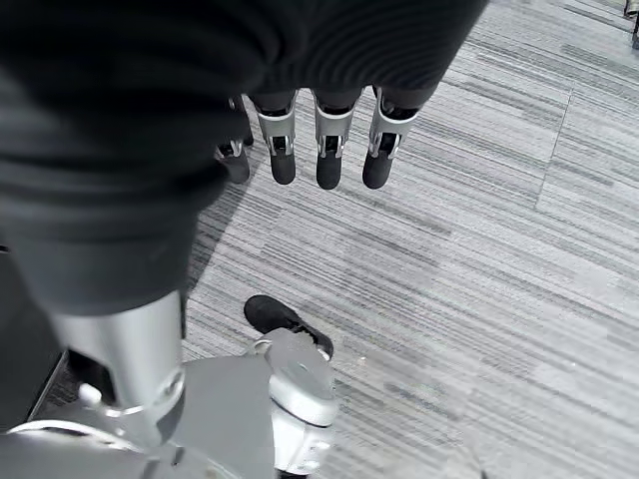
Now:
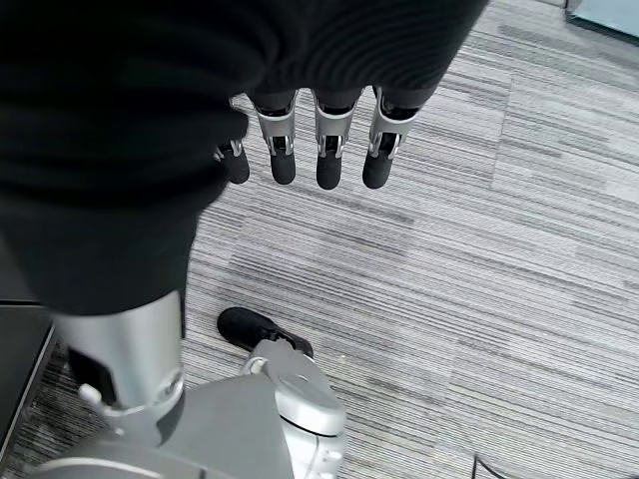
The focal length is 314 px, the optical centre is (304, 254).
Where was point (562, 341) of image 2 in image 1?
[591, 374]
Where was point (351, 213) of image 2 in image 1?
[388, 217]
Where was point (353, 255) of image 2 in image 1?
[384, 260]
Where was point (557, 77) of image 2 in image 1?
[617, 103]
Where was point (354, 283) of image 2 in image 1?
[382, 288]
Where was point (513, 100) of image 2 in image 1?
[569, 122]
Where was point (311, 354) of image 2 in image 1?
[330, 352]
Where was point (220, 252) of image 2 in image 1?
[253, 240]
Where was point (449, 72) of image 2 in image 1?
[504, 85]
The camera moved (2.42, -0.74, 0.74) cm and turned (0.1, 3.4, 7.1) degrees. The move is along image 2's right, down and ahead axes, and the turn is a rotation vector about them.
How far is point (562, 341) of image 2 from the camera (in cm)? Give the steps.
In image 1: (591, 374)
Lens distortion: small
Without the rotation = (591, 374) rotated by (-0.1, -3.4, -7.1) degrees = (570, 335)
Shift in x = 570 - 562 = 8 px, too small to triangulate
Depth by eye: about 56.2 cm
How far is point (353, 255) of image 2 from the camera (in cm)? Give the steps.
In image 1: (384, 260)
Lens distortion: small
Without the rotation = (384, 260) rotated by (-0.1, -3.4, -7.1) degrees = (365, 252)
Shift in x = 365 - 353 = 12 px
Pixels from centre = 365 - 304 = 61 px
Depth = (focal length * move right - pixels from centre * move ahead) / shift = (314 * 2.42 - 61 * 0.74) / 12 = (759.88 - 45.14) / 12 = 714.74 / 12 = 59.6 cm
